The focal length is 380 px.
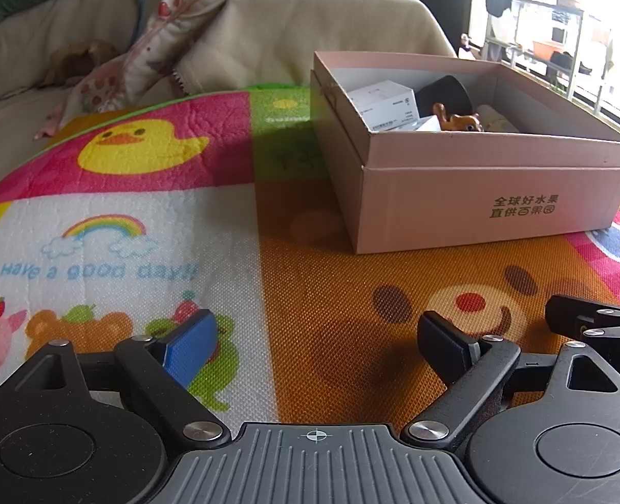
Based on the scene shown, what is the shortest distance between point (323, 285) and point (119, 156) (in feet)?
0.719

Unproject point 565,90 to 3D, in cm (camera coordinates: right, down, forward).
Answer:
(142.2, -86.8, 164.3)

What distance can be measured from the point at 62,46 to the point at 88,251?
1.017 meters

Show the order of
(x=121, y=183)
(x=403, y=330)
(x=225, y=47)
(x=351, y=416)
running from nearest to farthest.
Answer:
(x=351, y=416) < (x=403, y=330) < (x=121, y=183) < (x=225, y=47)

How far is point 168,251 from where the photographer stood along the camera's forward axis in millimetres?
199

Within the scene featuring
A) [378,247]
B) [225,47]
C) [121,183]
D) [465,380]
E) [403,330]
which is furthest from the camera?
[225,47]

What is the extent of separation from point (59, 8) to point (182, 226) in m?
1.046

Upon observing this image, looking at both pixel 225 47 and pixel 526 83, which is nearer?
pixel 526 83

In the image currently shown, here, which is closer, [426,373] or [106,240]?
[426,373]

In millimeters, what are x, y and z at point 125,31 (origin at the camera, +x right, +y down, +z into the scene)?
(-505, -587, 827)

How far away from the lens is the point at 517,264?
0.193 meters

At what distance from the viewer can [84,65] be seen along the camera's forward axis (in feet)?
2.332

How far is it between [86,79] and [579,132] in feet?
2.518

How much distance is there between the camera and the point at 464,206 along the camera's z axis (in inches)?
7.30

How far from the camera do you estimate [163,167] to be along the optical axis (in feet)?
0.907

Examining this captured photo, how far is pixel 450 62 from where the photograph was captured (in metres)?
0.316

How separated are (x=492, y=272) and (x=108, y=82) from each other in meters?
0.696

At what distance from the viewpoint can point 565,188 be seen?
0.186 meters

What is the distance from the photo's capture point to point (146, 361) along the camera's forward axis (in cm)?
8.5

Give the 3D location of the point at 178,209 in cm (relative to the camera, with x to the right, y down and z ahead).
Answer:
(-8.3, -2.6, 23.1)

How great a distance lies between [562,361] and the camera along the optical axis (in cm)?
7.7

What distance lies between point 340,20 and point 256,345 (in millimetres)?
400

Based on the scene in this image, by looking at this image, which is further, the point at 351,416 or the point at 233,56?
the point at 233,56
